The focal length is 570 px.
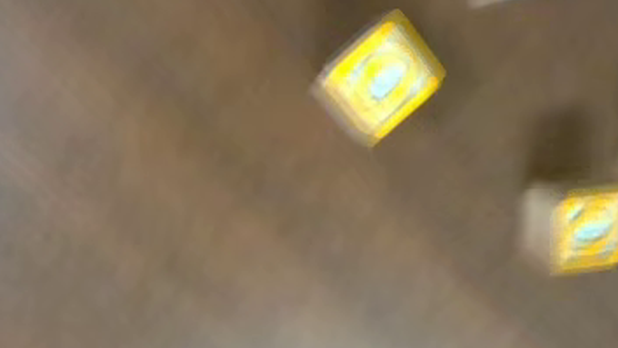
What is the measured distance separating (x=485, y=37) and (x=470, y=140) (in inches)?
1.69

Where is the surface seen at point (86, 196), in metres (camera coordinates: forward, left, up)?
(0.233, 0.090, -0.010)

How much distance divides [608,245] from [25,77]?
24.0 centimetres

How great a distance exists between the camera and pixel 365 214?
0.806 feet

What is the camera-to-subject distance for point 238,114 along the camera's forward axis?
234 mm

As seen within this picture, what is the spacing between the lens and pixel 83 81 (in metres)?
0.226

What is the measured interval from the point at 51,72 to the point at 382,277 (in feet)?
0.520

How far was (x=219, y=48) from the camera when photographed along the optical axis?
0.229 m

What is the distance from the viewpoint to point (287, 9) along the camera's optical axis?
9.04 inches

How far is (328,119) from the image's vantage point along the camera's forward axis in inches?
9.36

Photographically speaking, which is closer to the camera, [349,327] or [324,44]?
[324,44]

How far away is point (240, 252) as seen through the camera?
0.243 meters

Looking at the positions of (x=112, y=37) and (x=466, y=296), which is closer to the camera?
(x=112, y=37)

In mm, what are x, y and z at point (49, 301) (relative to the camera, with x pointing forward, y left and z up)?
(237, 109, -54)

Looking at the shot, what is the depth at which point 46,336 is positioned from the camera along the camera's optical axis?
0.786ft

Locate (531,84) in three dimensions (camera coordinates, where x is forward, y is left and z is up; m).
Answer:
(0.245, -0.096, 0.038)

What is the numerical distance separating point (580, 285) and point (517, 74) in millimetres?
106

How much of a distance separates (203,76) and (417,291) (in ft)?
0.430

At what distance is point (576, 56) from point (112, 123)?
19.6 centimetres

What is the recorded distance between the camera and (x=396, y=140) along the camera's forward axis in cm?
24.2
